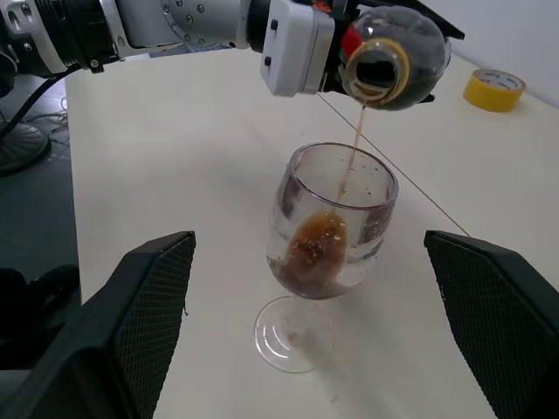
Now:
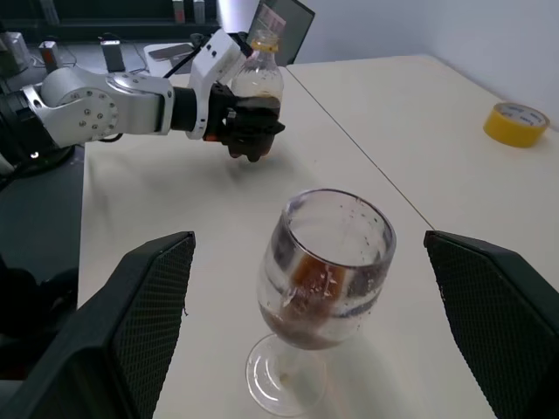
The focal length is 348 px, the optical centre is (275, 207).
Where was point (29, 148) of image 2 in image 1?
moved
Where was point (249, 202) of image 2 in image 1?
[242, 177]
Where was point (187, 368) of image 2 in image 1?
[197, 336]
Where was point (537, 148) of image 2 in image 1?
[515, 112]
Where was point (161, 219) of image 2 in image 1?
[155, 199]
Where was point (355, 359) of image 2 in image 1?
[358, 315]
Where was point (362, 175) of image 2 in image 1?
hidden
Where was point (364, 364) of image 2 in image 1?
[367, 319]
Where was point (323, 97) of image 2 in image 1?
hidden
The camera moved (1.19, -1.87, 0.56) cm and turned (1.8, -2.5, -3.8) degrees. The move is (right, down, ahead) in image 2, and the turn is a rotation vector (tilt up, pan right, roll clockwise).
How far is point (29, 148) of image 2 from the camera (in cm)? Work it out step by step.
Match in image 1: it moved, so can't triangulate
Depth by eye ≈ 30.8 cm
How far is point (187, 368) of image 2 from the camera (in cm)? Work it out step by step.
Match in image 1: (197, 336)
Lens distortion: small
Without the rotation = (197, 336) rotated by (-1.8, 2.5, 3.8) degrees = (203, 342)
Parallax in y = 342 - 368 = -26 px
Pixels from centre = 342 - 207 = 135 px
Depth = (focal length * move down - pixels from centre * move ahead) / parallax = (348 * (-1.87) - 135 * 0.56) / (-26) = (-650.76 - 75.6) / (-26) = -726.36 / (-26) = 27.9 cm
